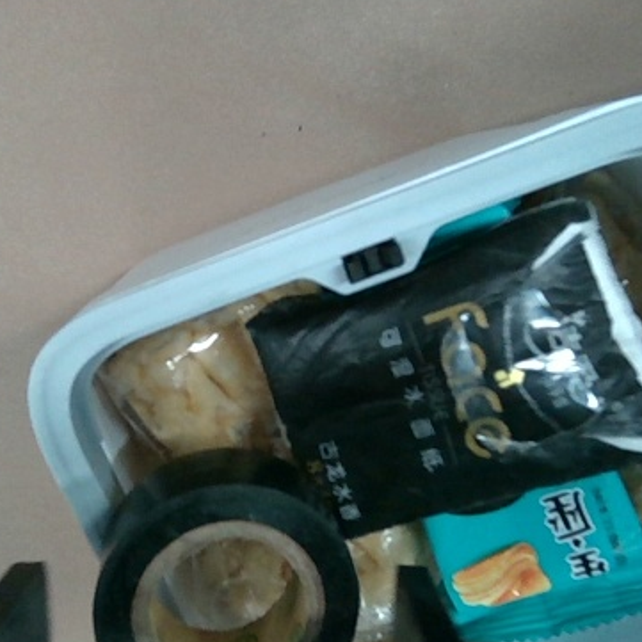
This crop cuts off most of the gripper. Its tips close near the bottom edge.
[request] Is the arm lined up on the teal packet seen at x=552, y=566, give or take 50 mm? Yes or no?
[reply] no
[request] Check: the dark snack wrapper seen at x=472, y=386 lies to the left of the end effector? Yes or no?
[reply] no
